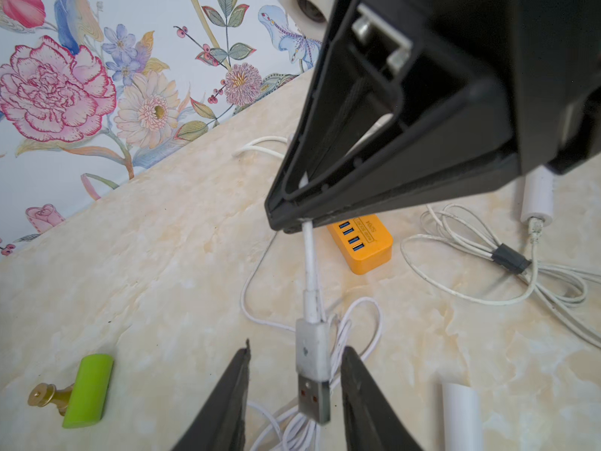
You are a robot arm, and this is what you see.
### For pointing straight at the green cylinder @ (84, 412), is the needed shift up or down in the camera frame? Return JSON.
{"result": "down"}

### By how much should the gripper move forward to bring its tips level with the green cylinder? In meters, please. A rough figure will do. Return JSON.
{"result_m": 0.08}

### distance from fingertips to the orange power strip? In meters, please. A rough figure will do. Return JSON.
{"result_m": 0.19}

